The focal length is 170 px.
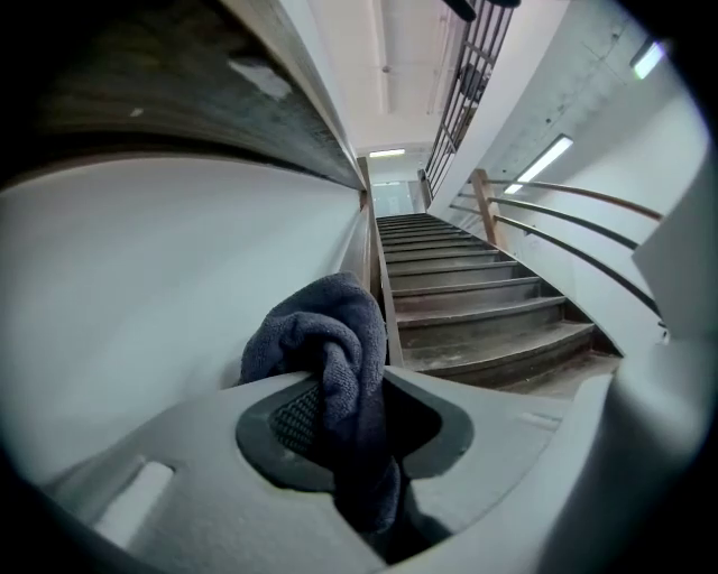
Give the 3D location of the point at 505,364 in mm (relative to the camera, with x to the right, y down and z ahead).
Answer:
(605, 330, 526)

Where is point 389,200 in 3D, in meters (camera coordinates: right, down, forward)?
(1.056, -2.817, 5.225)

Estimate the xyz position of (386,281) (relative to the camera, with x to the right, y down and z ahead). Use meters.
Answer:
(0.195, -0.019, 1.150)

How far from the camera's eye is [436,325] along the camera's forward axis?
81.0 cm

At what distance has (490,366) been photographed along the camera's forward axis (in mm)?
534

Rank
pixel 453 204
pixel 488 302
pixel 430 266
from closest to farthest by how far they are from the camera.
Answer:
pixel 488 302
pixel 430 266
pixel 453 204

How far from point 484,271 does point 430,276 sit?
47.9 centimetres

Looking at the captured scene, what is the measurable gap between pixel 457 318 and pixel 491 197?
5.213 feet

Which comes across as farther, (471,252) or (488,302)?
(471,252)

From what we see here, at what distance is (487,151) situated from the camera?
1.215 metres

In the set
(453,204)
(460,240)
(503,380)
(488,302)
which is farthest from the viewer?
(453,204)

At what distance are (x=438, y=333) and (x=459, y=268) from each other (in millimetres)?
705

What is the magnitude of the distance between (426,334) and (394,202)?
537.3cm

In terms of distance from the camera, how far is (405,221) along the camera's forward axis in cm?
293.5

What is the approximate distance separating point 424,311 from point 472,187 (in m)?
1.930

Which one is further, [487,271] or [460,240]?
[460,240]

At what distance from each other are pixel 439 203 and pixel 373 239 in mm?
1981

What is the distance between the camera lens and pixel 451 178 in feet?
6.786

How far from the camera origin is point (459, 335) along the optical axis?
2.564ft

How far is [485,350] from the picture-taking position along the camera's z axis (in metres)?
0.657

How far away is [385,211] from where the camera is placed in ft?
17.165

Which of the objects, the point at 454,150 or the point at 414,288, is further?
the point at 454,150

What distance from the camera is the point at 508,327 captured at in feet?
2.450
